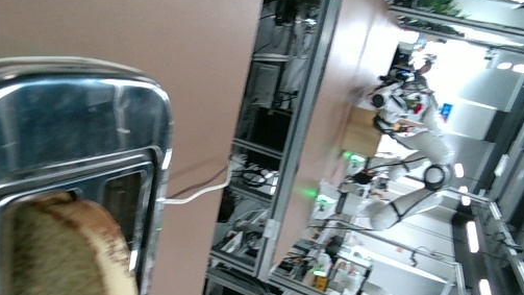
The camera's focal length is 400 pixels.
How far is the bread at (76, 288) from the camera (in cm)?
17.1
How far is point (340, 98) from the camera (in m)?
1.758
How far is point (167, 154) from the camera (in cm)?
25.1
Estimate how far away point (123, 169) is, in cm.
21.3
